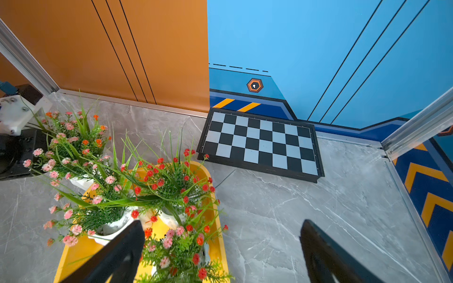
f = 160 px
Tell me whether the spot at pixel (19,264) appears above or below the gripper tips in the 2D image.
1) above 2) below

2) below

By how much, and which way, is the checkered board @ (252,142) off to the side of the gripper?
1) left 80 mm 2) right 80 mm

2) right 80 mm

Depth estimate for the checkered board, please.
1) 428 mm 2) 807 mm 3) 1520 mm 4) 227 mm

1) 428 mm

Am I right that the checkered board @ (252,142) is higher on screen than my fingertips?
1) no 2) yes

2) yes

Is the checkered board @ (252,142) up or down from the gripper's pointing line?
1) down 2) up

1) down

